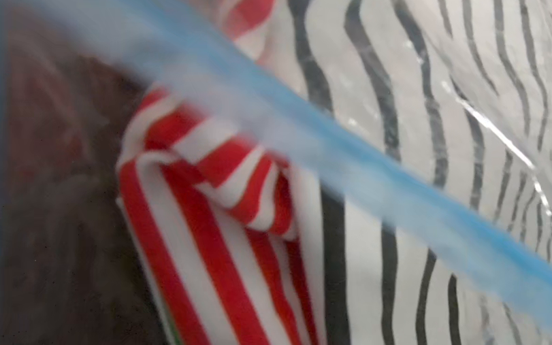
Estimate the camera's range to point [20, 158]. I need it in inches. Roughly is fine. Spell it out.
four inches
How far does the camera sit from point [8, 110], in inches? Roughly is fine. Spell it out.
four inches
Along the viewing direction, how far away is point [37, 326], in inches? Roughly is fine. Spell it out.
four inches
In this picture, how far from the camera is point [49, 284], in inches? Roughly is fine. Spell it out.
four inches
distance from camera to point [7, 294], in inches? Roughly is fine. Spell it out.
four inches
